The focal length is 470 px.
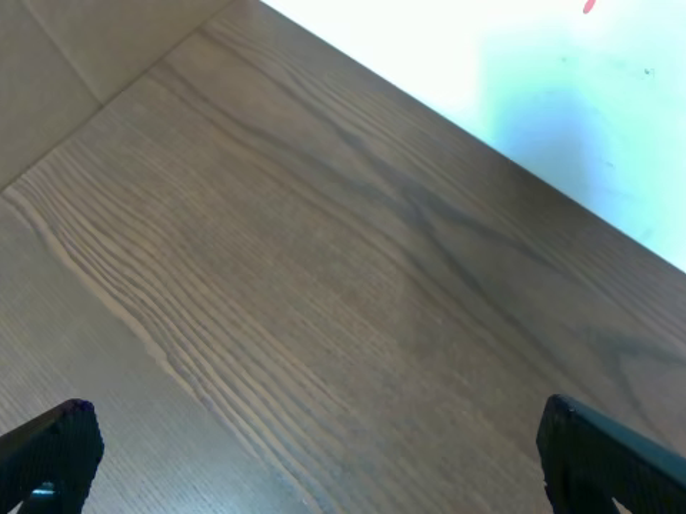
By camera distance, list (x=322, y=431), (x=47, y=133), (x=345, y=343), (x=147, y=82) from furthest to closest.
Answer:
(x=147, y=82) → (x=47, y=133) → (x=345, y=343) → (x=322, y=431)

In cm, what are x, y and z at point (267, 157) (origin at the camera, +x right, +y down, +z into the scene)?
(-7.6, -9.9, 46.0)

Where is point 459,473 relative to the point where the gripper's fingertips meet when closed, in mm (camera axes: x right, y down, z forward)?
(97, 132, 266)

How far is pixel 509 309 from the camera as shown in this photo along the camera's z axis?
1.341ft

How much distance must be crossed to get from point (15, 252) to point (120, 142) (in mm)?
149

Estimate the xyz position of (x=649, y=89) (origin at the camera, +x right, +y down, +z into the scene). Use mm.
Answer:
(206, -113, 327)

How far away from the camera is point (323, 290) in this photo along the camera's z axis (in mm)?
412

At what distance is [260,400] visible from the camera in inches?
14.82

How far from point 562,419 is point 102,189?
18.28 inches

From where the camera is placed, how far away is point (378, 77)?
0.498 metres

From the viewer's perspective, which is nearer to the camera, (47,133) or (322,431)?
(322,431)

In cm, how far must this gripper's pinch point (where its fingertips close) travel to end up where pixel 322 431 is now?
29.4

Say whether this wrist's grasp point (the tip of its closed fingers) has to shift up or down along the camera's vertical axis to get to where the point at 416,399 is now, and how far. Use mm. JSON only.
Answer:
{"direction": "down", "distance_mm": 81}

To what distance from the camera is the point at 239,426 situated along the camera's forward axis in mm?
369

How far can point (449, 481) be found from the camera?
1.175 ft

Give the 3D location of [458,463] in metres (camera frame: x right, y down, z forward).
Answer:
(0.088, 0.159, 0.363)

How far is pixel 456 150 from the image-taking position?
466 mm

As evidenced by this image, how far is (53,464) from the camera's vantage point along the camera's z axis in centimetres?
7.6

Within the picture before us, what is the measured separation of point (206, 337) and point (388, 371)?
0.516ft

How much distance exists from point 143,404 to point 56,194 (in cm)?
23.2

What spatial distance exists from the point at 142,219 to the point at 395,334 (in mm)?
261

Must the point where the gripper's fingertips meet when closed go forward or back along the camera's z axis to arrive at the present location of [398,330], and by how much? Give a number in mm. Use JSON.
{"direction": "forward", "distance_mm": 305}

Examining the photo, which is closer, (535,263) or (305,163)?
(535,263)

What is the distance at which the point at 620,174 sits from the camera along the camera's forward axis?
39.6 centimetres

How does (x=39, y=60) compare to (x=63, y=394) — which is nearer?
(x=63, y=394)

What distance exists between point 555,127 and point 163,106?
1.254ft

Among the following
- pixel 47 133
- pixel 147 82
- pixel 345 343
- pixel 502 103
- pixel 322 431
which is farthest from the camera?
pixel 147 82
